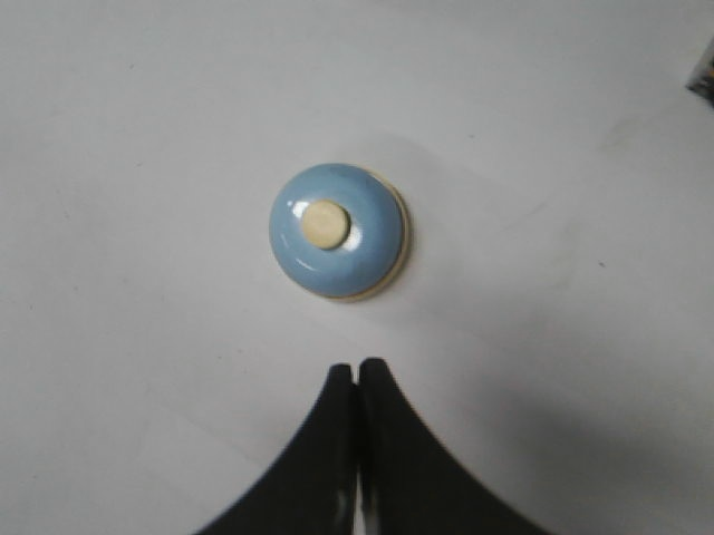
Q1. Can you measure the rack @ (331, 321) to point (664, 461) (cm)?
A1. Not visible

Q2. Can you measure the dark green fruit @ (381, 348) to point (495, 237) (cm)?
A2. Not in this picture

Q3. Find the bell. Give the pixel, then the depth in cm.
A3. (337, 233), 23.3 centimetres

